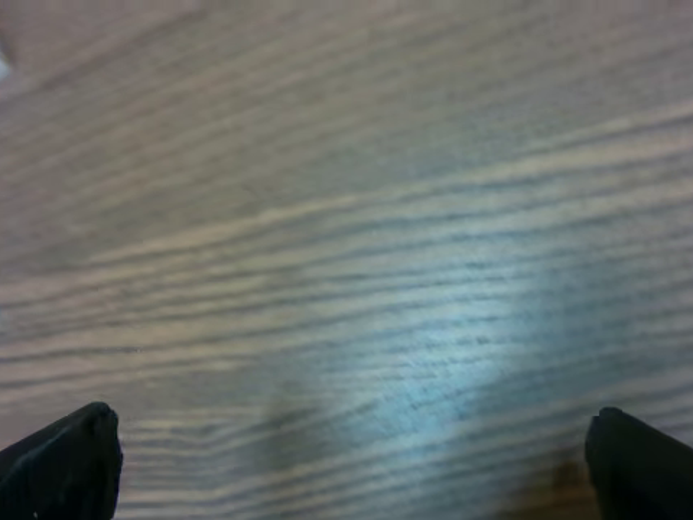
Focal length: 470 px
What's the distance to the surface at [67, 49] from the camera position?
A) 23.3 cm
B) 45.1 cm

A)

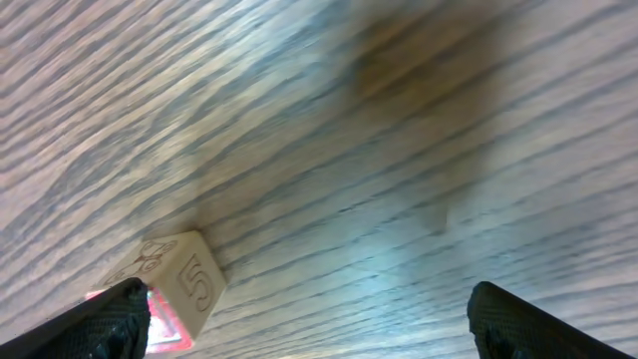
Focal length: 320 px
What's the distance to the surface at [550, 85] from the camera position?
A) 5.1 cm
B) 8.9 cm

B)

